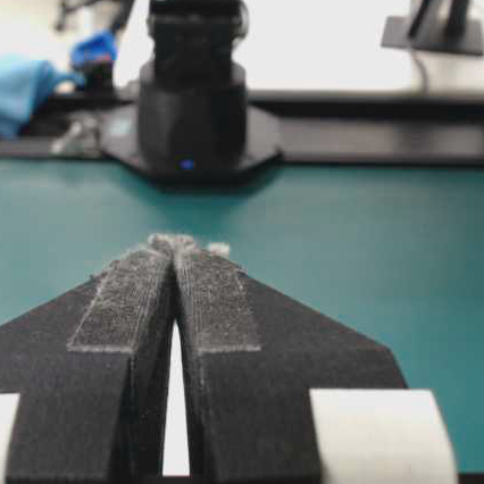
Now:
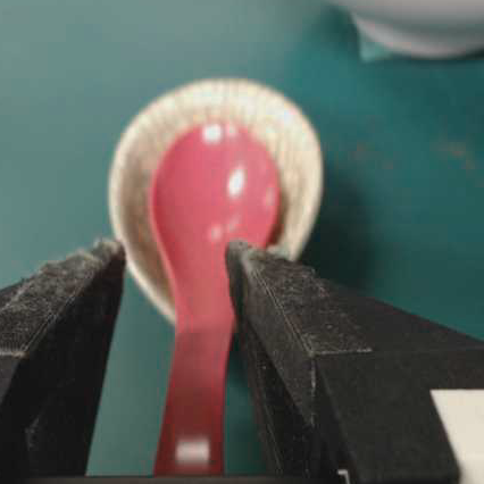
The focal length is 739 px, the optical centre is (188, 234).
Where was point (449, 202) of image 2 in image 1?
out of view
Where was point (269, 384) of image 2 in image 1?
on the gripper
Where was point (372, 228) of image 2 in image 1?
out of view
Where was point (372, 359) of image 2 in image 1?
on the gripper
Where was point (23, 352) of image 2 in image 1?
on the gripper
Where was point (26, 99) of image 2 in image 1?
out of view
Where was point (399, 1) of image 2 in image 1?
out of view
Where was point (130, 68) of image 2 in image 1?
out of view
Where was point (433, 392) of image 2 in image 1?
on the gripper
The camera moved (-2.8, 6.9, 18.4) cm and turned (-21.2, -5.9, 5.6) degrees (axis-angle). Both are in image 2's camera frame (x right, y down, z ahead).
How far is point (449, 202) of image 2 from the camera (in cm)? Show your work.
Match in image 1: out of view, so can't triangulate
Depth: about 23.7 cm
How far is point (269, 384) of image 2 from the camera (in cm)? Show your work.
Match in image 1: it moves with the camera, so can't triangulate
Depth: about 12.6 cm
